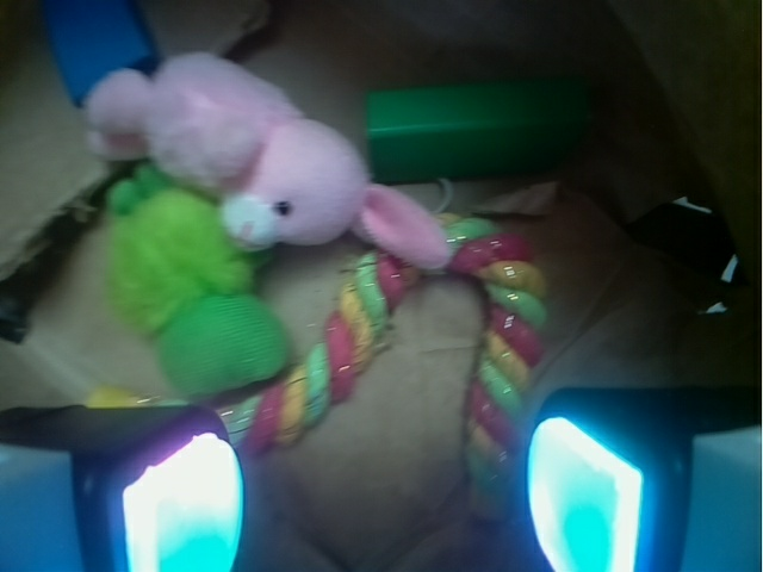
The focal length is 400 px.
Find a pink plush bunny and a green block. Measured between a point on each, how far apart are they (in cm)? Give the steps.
Pink plush bunny: at (218, 128), depth ≈ 8.9 cm
Green block: at (507, 128), depth ≈ 10.1 cm
Offset in the image plane ≈ 7.1 cm
Depth offset = 10.1 - 8.9 = 1.2 cm
Straight-line distance = sqrt(offset in the image plane^2 + depth offset^2) = sqrt(7.1^2 + 1.2^2) = 7.2 cm
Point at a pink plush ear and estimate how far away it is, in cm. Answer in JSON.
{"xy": [396, 223], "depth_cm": 10.3}
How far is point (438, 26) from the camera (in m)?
0.12
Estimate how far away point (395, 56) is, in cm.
12.5
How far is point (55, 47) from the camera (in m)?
0.11
